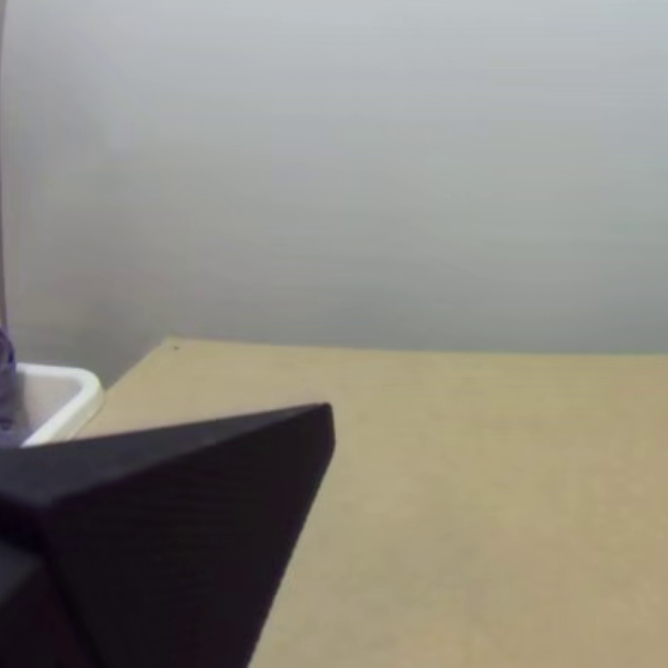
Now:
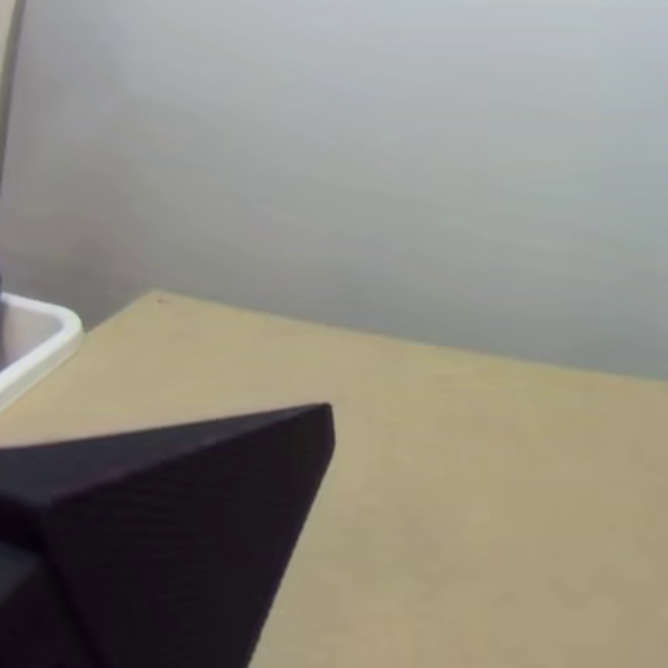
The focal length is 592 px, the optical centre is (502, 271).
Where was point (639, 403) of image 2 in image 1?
[662, 380]
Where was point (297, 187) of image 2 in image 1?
[293, 215]
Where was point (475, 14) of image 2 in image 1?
[443, 18]
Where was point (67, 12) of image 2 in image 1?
[41, 78]
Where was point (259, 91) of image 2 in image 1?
[241, 127]
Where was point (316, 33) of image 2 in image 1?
[288, 61]
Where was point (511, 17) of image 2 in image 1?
[479, 16]
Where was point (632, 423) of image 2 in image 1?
[656, 402]
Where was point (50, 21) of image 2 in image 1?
[26, 89]
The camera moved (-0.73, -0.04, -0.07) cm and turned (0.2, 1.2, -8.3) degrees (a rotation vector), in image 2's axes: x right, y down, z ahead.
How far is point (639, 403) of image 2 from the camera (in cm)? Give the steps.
In image 1: (662, 380)
Lens distortion: small
With the camera's turn undone = (662, 380) rotated by (-0.2, -1.2, 8.3) degrees = (631, 403)
Disparity in x = 631 − 639 = -8 px, too small to triangulate
Depth by eye ≈ 44.2 cm
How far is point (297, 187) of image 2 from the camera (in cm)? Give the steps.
In image 1: (293, 215)
Lens distortion: too large to triangulate
Depth by eye ≈ 63.3 cm
